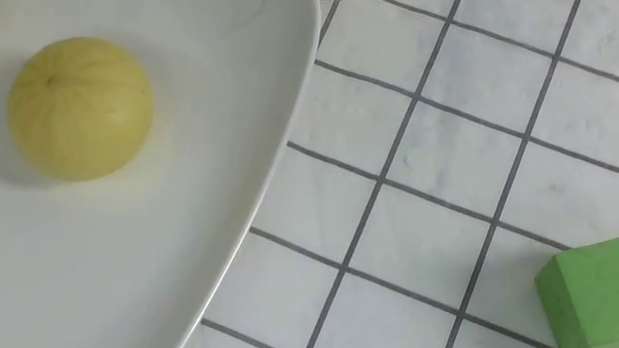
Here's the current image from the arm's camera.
> Which is farther from the spot the photo was taken from, the spot at pixel (54, 278) or the spot at pixel (604, 335)? Answer in a sentence.
In this photo, of the spot at pixel (54, 278) and the spot at pixel (604, 335), the more distant one is the spot at pixel (54, 278).
> Looking at this photo, what's the depth of the spot at pixel (531, 44), in cm? Answer in a sentence.
Seen from the camera, the spot at pixel (531, 44) lies at a depth of 36.6 centimetres.
> Measure how far the spot at pixel (54, 278) and the spot at pixel (434, 232) are from each other. Give it in cm. Answer in a sentence.
distance from the spot at pixel (54, 278) to the spot at pixel (434, 232) is roughly 14.7 centimetres
